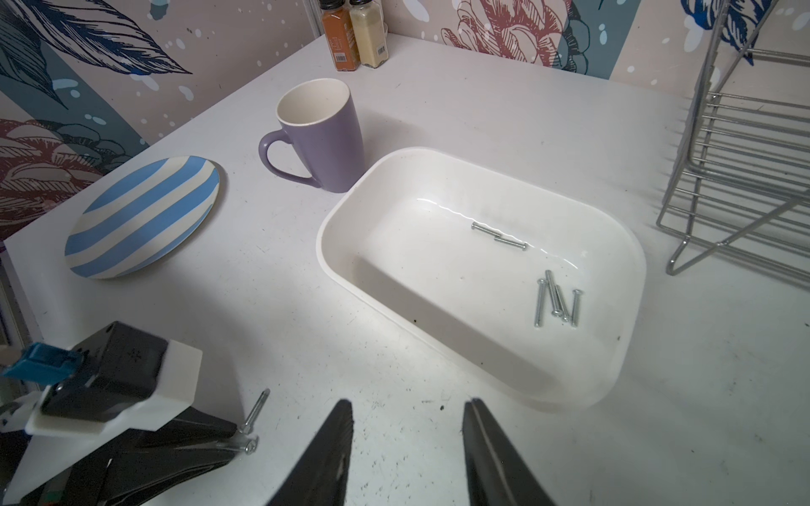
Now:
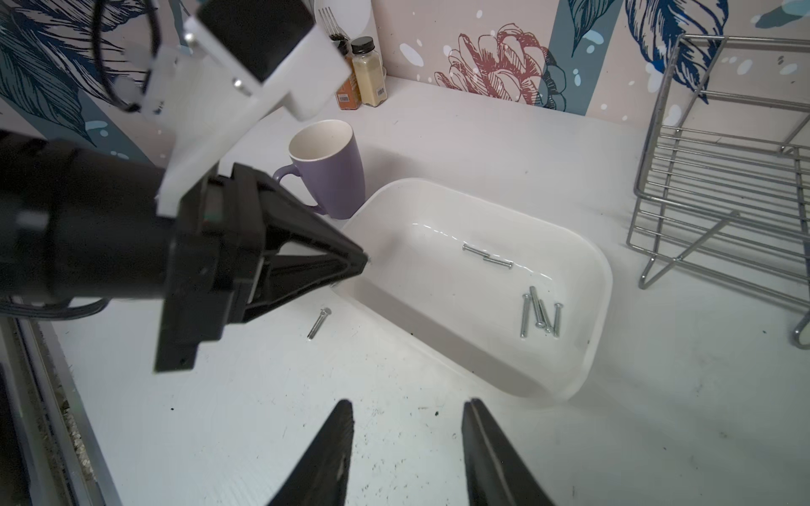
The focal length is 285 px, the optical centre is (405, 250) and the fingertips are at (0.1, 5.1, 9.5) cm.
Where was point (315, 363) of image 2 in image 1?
[309, 350]
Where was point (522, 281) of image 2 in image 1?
[537, 264]
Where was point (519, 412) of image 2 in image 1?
[533, 409]
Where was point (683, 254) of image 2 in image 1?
[729, 238]
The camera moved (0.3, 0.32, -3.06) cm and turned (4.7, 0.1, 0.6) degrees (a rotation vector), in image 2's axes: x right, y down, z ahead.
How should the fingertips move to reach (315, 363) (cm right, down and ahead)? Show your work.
Same point in image 1: (309, 350)
Lens distortion: small, but non-square pixels can throw off triangulation
Estimated depth ~ 28.9 cm
Right of the camera ~ -9.2 cm
Down from the camera ~ 10.7 cm
Offset = (right, down, depth) - fingertips = (-9.2, 10.7, 28.9) - (0.1, 5.1, 9.5) = (-9.3, 5.6, 19.4) cm
Between the fingers? no
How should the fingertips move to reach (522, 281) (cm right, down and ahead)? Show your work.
Same point in image 1: (537, 264)
Lens distortion: small
With the camera's turn undone = (537, 264) rotated by (-4.7, -0.1, -0.6) degrees = (538, 286)
Shift in x = 538 - 522 = 16 px
Pixels from centre = 538 - 405 = 133 px
Depth = (focal length * move right - pixels from centre * move ahead) / shift = (285 * 0.3 - 133 * (-3.06)) / 16 = (85.5 - (-406.98)) / 16 = 492.48 / 16 = 30.8 cm
Right of the camera ~ 12.7 cm
Down from the camera ~ 3.1 cm
Offset = (right, down, depth) - fingertips = (12.7, 3.1, 30.8) - (0.1, 5.1, 9.5) = (12.6, -2.0, 21.3) cm
Between the fingers? no
